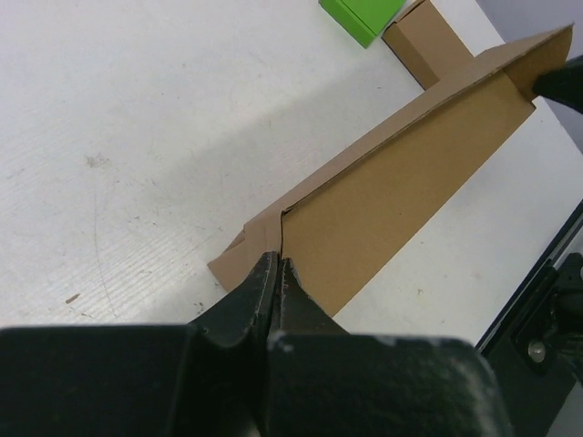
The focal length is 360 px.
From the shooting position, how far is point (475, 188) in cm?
50.3

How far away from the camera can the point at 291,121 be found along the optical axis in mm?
422

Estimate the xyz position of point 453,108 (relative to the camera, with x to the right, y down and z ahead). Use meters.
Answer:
(0.112, -0.078, 0.244)

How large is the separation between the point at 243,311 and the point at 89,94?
1.166 feet

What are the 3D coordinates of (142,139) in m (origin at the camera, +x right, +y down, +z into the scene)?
(-0.148, -0.084, 0.360)

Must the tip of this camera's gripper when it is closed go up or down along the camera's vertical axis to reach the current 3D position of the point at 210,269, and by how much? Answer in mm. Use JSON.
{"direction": "down", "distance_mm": 30}

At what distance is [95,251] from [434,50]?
0.48 meters

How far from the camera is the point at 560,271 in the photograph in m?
0.53

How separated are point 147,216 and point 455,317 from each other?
0.39m

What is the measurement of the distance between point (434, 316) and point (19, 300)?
437 millimetres

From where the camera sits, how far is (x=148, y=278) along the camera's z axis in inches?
13.38

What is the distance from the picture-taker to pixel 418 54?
47.5 centimetres

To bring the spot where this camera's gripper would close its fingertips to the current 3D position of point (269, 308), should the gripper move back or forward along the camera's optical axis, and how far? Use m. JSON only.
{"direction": "back", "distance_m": 0.059}

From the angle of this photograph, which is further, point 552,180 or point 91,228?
point 552,180

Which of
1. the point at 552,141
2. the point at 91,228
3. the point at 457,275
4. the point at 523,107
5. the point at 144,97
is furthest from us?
the point at 552,141

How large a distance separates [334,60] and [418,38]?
0.12 metres

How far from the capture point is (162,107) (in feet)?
1.22

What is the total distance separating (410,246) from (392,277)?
0.05 metres

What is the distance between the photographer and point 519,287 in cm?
50.1

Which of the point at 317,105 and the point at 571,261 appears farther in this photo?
the point at 571,261

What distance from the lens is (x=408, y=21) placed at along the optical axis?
478 mm

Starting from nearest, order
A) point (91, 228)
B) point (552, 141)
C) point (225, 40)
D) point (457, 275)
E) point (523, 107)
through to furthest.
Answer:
point (523, 107), point (91, 228), point (225, 40), point (457, 275), point (552, 141)

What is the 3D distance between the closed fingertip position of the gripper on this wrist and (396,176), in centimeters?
10.8

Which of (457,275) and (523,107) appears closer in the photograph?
(523,107)

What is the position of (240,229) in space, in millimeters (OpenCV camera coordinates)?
(-52, 8, 378)

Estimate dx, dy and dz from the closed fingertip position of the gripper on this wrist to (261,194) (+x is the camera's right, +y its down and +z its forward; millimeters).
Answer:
(-25, -48, 244)

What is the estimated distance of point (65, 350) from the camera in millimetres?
32
